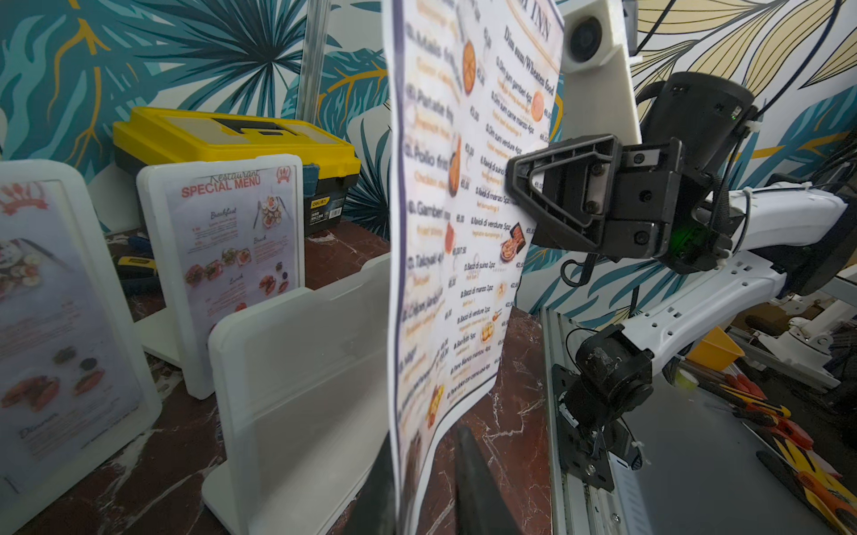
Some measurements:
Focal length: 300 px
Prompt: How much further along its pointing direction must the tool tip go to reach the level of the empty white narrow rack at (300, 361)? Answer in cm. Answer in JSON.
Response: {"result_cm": 7.6}

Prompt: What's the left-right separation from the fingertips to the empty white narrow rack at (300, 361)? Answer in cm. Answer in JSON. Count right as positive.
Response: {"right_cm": -7.7}

